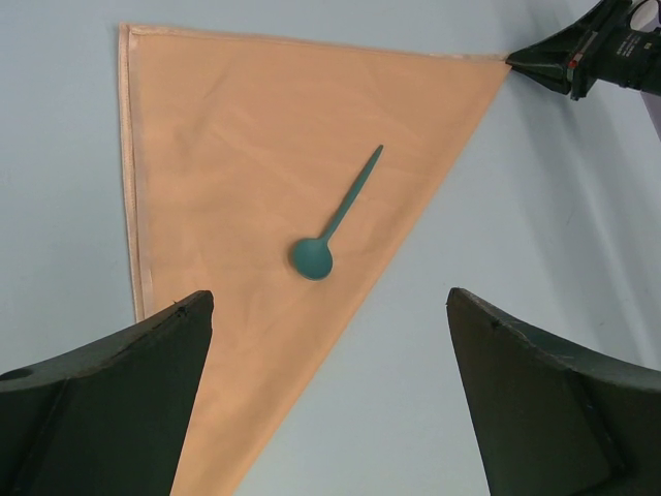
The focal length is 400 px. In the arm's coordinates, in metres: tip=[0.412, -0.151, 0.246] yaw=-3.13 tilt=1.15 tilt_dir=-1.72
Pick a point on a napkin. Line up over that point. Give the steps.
Napkin: at (238, 133)
Where the gripper would land: (249, 329)
Error right in the picture: about -0.020 m
Error up in the picture: about 0.186 m
Picture right, in the arm's axes = (cos(yaw), sin(yaw)) = (cos(-3.13), sin(-3.13)) = (-1.000, -0.012)
Picture up, in the arm's axes = (-sin(yaw), cos(yaw)) = (0.012, -1.000)
Move = error right * picture right + error up * picture up = -0.020 * (-1.000, -0.012) + 0.186 * (0.012, -1.000) = (0.022, -0.186) m
New position = tip + move = (0.412, -0.151) + (0.022, -0.186) = (0.434, -0.337) m
Distance to move = sqrt(0.022^2 + (-0.186)^2) = 0.187 m
Lined up before the move (within 0.02 m)? 0.187 >= 0.02, so no
